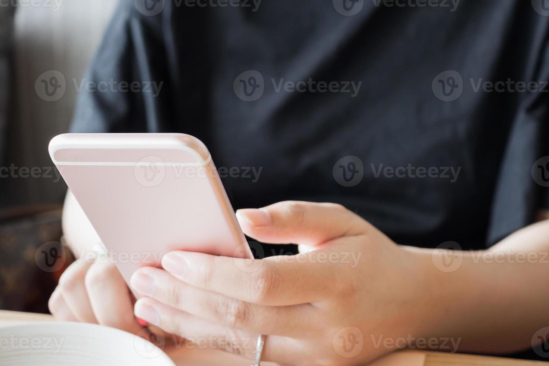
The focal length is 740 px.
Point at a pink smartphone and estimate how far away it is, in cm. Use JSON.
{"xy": [149, 194], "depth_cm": 32.1}
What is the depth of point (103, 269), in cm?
38.1
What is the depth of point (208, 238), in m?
0.334
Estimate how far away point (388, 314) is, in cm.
37.5
